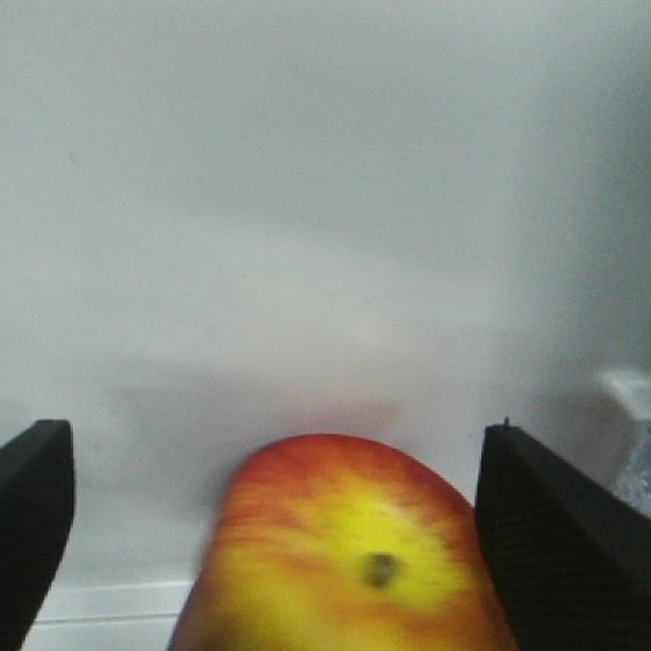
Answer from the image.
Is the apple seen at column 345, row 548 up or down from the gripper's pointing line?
down
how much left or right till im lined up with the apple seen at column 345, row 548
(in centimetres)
1.2 right
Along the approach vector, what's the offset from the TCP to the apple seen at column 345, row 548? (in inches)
0.2
